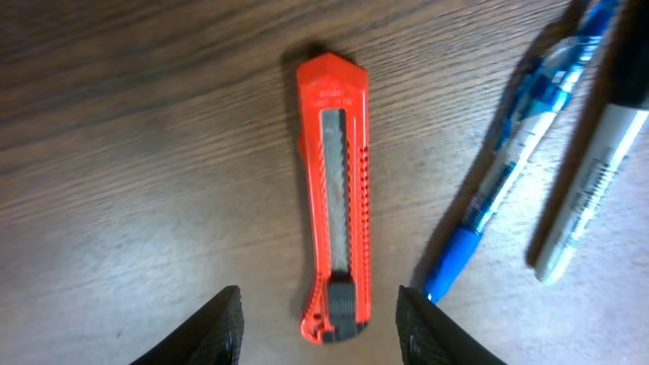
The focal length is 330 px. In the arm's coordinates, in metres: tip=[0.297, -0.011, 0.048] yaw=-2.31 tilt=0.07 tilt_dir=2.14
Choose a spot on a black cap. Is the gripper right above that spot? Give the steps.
Black cap: at (632, 59)
Where the gripper would land: (324, 205)
Offset right in the image ≈ 0.103 m
Offset up in the image ≈ 0.059 m
Image right, in the arm's axes = (cos(yaw), sin(yaw)) = (cos(-2.31), sin(-2.31)) = (-0.674, -0.739)
Image up, in the arm's axes = (-sin(yaw), cos(yaw)) = (0.739, -0.674)
Move = offset right · image right + offset up · image up = 0.103 · (-0.674, -0.739) + 0.059 · (0.739, -0.674) = (-0.026, -0.116) m
Goal = tip + move = (0.297, -0.011) + (-0.026, -0.116) = (0.271, -0.127) m
Length of the move = √((-0.026)² + (-0.116)²) = 0.119 m
Lined up (within 0.02 m)? 0.119 ≥ 0.02, so no
